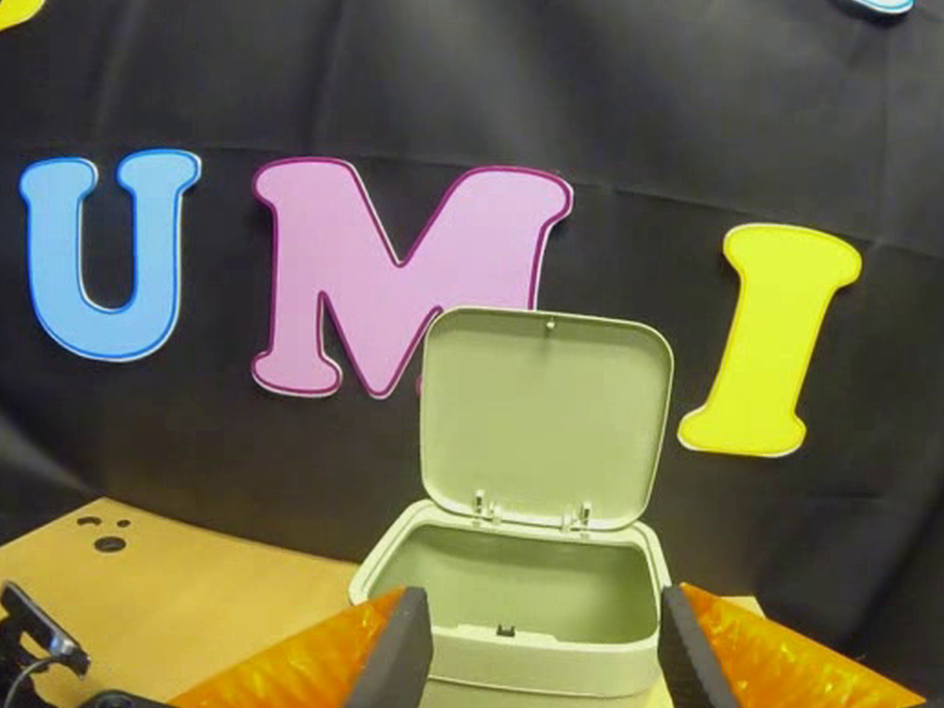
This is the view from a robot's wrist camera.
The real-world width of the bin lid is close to 19 cm.
